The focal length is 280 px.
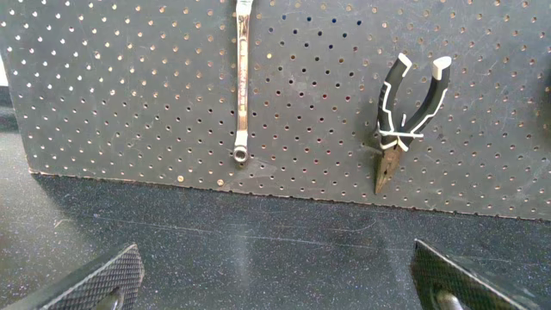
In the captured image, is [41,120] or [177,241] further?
[41,120]

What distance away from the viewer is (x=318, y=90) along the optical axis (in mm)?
311

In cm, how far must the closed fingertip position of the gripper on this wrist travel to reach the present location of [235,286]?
17.7

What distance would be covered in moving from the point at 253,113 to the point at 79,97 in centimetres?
21.2

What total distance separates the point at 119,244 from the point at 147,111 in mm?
153

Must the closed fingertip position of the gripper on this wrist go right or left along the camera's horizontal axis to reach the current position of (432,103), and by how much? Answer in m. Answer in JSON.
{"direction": "right", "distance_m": 0.154}

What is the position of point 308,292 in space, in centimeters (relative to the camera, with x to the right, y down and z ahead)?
(3.5, 12.2, 24.9)

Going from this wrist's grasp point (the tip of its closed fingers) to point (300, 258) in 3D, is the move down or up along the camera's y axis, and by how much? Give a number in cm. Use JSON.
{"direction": "down", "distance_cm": 6.8}

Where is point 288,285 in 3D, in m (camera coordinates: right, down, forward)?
(0.018, 0.118, 0.254)

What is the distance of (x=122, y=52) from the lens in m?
0.312

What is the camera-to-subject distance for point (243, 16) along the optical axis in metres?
0.272

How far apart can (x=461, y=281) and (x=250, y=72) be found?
0.280 metres

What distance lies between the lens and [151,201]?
0.340m

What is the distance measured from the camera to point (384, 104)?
0.270m

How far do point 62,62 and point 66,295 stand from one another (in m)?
0.346

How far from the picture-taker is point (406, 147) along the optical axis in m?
0.297

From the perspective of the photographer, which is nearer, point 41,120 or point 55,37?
point 55,37

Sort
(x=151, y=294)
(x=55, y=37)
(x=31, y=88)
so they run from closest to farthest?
(x=151, y=294), (x=55, y=37), (x=31, y=88)

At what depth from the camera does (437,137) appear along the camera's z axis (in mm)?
319

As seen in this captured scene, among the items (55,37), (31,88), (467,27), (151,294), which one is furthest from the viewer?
(31,88)

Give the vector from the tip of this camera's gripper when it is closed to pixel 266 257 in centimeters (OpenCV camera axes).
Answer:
(-0.3, 6.6, 18.3)

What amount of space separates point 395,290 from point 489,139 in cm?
20.6

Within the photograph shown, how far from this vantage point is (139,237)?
0.291 m

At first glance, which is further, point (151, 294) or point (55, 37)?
point (55, 37)

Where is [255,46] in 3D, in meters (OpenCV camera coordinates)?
(-0.015, -0.118, 0.299)

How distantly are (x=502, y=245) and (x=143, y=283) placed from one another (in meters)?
0.376

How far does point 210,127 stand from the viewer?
0.335 meters
